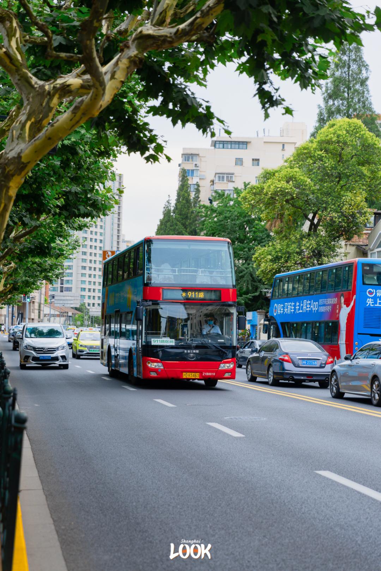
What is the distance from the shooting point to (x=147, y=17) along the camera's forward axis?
10.1 m

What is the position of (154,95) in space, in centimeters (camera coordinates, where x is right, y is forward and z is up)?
(-42, 934, 225)

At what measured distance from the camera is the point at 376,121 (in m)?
67.1

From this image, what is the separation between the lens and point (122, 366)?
24.5m

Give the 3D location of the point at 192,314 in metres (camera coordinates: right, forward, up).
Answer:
(0.04, 21.11, -0.79)

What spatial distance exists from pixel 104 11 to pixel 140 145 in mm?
3225

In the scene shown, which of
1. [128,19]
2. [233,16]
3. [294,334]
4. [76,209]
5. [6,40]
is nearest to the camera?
[233,16]

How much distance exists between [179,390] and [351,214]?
27.8 meters

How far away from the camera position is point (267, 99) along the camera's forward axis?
8273mm

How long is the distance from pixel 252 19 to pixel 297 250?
4123 cm

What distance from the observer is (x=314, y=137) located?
5994 centimetres

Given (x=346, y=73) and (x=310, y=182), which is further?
(x=346, y=73)

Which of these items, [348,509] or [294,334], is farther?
[294,334]

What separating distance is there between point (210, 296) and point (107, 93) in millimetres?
13558

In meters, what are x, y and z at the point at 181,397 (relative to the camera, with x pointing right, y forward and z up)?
(-0.21, 18.86, -2.68)

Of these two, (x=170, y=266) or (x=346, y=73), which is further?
(x=346, y=73)

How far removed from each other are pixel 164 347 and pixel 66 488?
13.4 meters

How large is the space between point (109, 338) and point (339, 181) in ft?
80.5

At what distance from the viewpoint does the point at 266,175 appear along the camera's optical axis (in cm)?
4959

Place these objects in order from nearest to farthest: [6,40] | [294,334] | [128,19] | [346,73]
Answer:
1. [6,40]
2. [128,19]
3. [294,334]
4. [346,73]

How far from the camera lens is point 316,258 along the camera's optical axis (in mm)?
47031

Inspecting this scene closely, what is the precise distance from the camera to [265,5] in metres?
6.05

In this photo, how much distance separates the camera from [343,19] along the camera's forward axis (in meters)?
6.71
